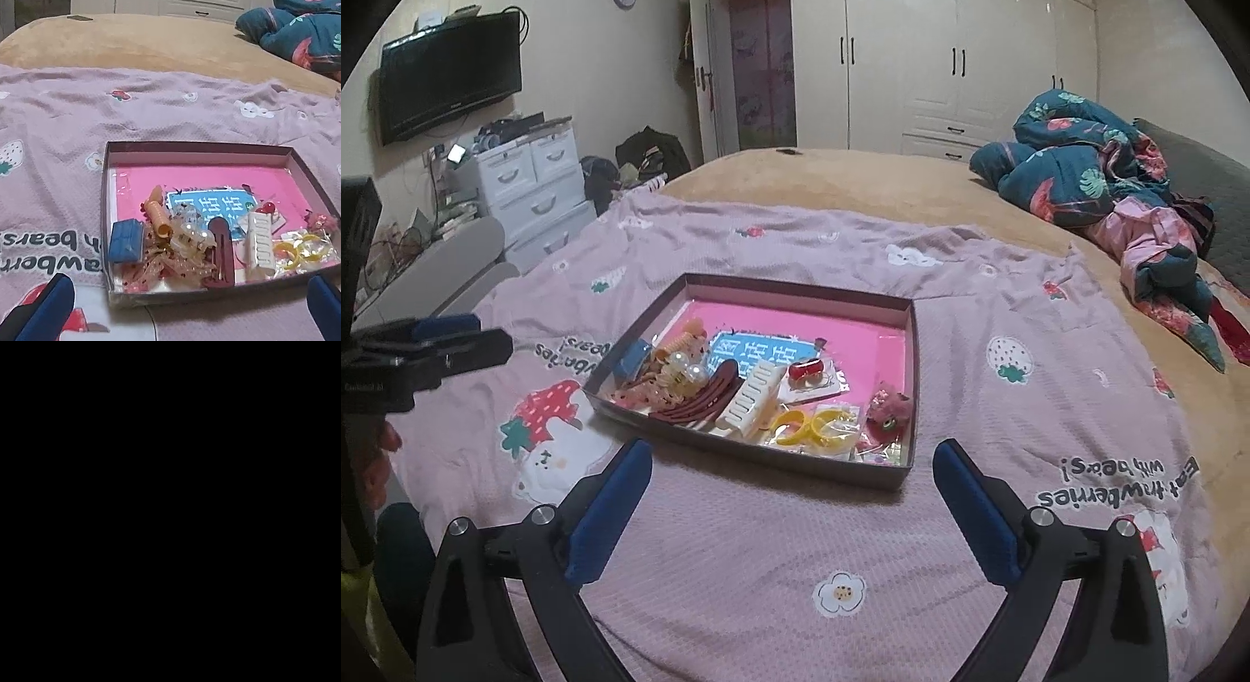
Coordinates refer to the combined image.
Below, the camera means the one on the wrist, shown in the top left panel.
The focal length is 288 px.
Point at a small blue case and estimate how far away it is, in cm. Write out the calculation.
Position in the image: (125, 244)
Edge pixels: (125, 219), (125, 262)
Apparent size = 262 - 219 = 43 px
Real size ~ 4.4 cm
Depth = focal length * real size / apparent size = 288 * 4.4 / 43 = 29.5 cm
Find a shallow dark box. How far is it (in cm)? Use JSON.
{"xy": [227, 146], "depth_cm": 43.5}
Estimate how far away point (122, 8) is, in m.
2.066
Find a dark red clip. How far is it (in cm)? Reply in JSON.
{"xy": [220, 255], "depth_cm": 30.3}
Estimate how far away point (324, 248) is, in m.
0.317
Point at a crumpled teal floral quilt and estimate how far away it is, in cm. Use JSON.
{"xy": [324, 23], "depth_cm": 97.2}
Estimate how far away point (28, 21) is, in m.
2.535
